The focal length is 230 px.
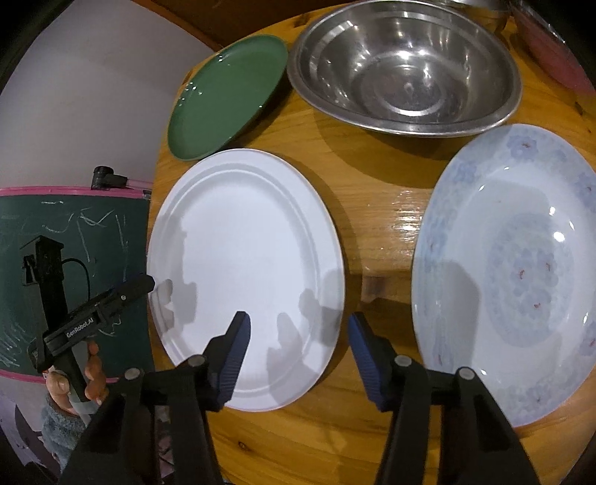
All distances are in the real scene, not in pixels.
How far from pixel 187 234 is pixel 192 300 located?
67mm

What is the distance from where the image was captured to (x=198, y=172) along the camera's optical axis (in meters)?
0.188

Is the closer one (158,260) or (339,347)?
(339,347)

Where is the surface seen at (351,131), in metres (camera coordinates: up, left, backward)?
(0.091, -0.037, -0.144)

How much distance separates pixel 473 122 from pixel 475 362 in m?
0.131

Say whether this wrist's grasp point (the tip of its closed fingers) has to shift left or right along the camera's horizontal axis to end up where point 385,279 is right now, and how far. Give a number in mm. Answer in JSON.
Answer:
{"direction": "right", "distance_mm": 52}

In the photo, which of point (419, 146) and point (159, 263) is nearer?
point (419, 146)

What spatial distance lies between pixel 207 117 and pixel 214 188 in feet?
0.347

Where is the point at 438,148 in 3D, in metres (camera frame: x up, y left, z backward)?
(0.071, -0.092, -0.116)

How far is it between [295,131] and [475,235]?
0.150 metres

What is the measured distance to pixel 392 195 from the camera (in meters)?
0.132

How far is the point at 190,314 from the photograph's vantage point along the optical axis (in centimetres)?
20.8

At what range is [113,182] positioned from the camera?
1.266 feet

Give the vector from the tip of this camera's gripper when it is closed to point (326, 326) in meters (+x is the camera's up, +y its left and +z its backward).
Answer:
(-0.005, -0.015, 0.000)

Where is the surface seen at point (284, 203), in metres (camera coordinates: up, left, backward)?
(0.036, 0.010, -0.151)

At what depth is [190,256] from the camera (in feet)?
0.686

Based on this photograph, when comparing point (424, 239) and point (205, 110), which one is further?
point (205, 110)

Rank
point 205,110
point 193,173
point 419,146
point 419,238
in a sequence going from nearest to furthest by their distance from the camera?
point 419,238 → point 419,146 → point 193,173 → point 205,110

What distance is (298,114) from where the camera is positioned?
0.537 ft

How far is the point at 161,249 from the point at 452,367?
27.8 cm

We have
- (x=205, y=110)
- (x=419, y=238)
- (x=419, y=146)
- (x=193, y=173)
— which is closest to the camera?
(x=419, y=238)

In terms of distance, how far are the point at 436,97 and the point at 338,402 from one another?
23.6cm

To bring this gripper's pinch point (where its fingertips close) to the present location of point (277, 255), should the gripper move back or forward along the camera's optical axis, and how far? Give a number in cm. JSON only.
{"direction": "forward", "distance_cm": 3.4}

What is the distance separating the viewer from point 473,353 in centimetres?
9.7

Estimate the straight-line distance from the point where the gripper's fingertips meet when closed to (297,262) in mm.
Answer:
42

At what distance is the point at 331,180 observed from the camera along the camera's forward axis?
0.150m

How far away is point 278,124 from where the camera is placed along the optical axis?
17.2 cm
